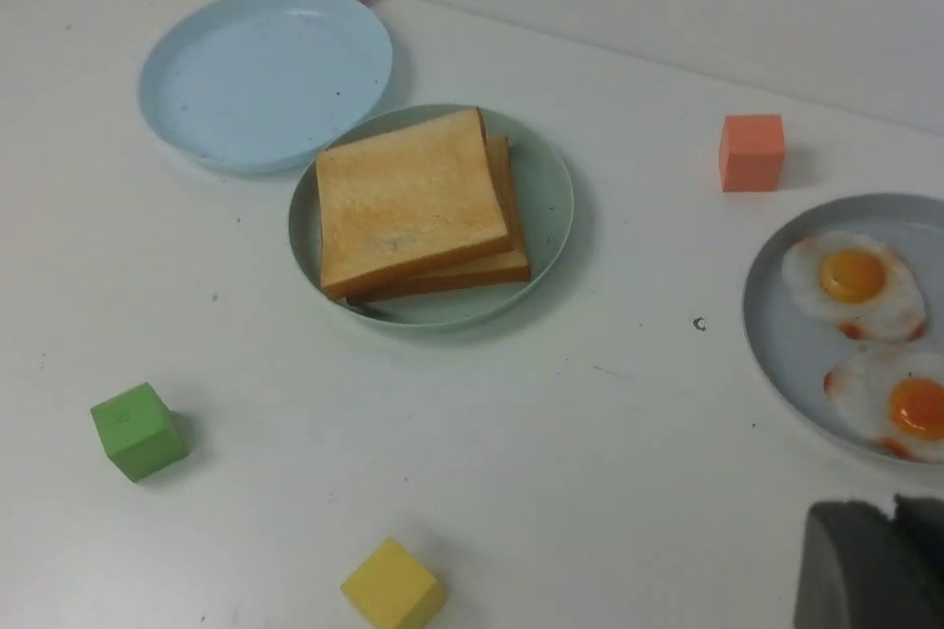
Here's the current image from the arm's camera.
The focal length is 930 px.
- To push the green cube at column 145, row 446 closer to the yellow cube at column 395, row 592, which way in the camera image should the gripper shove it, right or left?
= right
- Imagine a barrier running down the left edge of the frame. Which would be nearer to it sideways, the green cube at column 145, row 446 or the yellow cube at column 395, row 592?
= the green cube
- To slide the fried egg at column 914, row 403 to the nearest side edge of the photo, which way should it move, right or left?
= right
